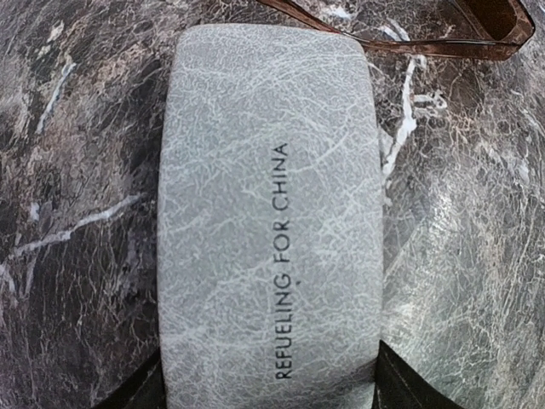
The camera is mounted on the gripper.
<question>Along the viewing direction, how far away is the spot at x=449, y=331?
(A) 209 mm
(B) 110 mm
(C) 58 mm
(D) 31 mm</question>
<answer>(B) 110 mm</answer>
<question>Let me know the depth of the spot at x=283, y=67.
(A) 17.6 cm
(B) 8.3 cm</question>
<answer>(B) 8.3 cm</answer>
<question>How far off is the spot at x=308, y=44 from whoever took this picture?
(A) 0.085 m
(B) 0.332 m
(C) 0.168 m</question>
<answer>(A) 0.085 m</answer>
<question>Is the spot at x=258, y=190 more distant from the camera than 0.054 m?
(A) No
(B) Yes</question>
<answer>(B) Yes</answer>
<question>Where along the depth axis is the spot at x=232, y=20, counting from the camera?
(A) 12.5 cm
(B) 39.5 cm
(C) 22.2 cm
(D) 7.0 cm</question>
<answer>(A) 12.5 cm</answer>
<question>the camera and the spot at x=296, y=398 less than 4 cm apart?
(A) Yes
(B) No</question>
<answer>(B) No</answer>
